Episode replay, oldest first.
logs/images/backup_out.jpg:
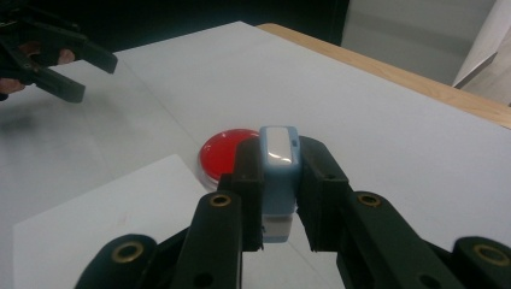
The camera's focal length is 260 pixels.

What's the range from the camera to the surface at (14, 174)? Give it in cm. I'd say 26.7 cm.
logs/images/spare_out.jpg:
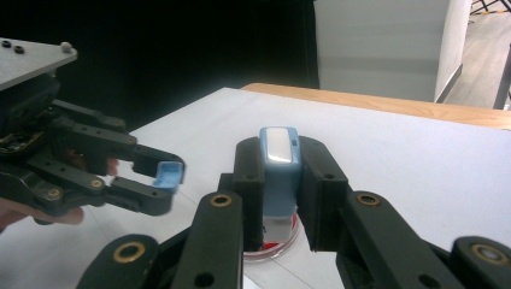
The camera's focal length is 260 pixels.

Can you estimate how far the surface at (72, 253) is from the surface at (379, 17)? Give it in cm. About 170.9 cm apart.
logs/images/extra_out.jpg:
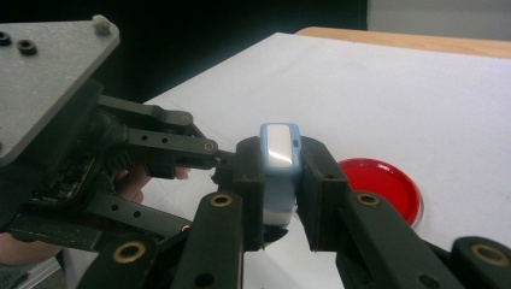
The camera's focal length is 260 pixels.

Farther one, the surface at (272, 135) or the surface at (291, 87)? The surface at (291, 87) sits farther back.
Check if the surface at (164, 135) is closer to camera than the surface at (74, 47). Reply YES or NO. NO
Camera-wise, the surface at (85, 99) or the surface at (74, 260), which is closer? The surface at (85, 99) is nearer.
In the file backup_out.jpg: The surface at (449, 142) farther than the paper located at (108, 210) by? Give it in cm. 5.9 cm farther.
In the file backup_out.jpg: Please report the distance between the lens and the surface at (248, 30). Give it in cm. I'd estimate 58.3 cm.
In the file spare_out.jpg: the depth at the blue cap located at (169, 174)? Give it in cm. Roughly 18.6 cm.
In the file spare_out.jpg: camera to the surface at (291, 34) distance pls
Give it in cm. Close to 132.1 cm.
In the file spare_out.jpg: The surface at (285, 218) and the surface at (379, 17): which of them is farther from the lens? The surface at (379, 17) is the farther one.
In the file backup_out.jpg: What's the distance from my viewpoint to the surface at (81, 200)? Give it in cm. Around 24.1 cm.
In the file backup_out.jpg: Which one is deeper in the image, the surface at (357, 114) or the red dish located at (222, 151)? The surface at (357, 114) is the more distant one.
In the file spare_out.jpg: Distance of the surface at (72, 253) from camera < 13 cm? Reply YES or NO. NO
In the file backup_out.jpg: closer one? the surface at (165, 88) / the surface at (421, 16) The nearer one is the surface at (165, 88).
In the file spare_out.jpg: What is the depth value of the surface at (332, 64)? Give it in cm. Estimated at 177.3 cm.
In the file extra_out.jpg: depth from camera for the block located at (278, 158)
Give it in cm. About 8.9 cm.
